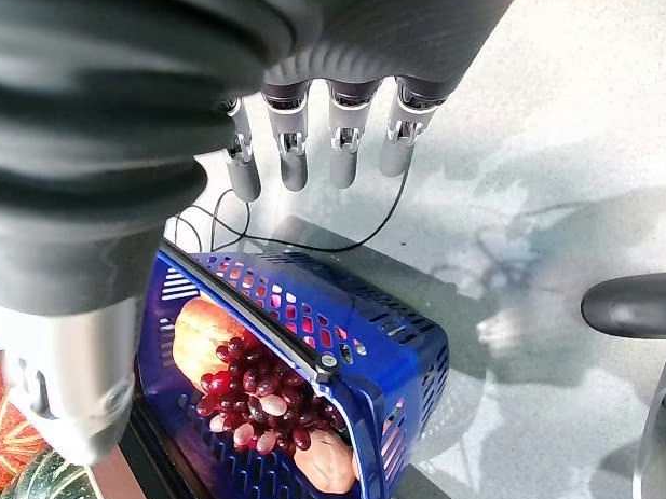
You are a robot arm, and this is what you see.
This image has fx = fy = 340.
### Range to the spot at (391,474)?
Around 12.1 inches.

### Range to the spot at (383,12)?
Around 2.7 inches.

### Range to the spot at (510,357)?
Around 21.0 inches.

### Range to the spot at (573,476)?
Around 19.7 inches.

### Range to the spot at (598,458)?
Around 18.9 inches.

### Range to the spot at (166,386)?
Around 21.8 inches.

